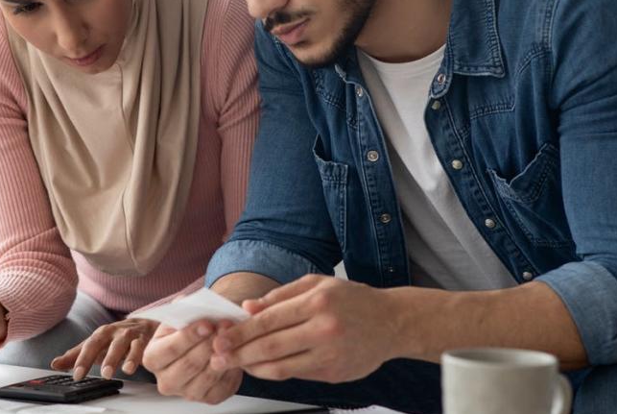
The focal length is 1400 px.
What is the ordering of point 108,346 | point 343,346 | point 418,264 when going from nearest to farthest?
point 343,346 → point 108,346 → point 418,264

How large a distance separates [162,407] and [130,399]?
0.05 meters

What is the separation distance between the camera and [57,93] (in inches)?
76.9

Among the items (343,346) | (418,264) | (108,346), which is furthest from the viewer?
(418,264)

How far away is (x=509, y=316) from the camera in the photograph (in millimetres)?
1347

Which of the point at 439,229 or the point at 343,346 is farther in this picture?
the point at 439,229

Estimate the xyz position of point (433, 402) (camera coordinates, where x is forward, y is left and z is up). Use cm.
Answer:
(172, -15, -24)

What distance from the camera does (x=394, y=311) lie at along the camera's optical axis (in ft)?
4.22

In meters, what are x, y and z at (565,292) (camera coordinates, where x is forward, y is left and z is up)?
(1.37, -0.25, -0.08)

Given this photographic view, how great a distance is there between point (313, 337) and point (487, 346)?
0.20m

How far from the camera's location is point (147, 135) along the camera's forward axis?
1955 millimetres

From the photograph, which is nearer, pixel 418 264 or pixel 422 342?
pixel 422 342

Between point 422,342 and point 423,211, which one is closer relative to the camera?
point 422,342

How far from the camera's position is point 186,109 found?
195cm

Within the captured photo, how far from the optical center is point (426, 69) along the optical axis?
5.53 ft

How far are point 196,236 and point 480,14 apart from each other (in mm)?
614

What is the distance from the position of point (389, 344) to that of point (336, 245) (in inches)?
20.6

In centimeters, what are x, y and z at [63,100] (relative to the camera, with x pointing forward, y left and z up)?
(196, 34, 15)

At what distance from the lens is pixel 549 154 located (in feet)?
5.14

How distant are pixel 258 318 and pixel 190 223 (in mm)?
788

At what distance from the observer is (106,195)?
1992mm

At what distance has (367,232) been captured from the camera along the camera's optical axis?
1.76m

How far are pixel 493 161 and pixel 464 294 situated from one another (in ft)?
1.02
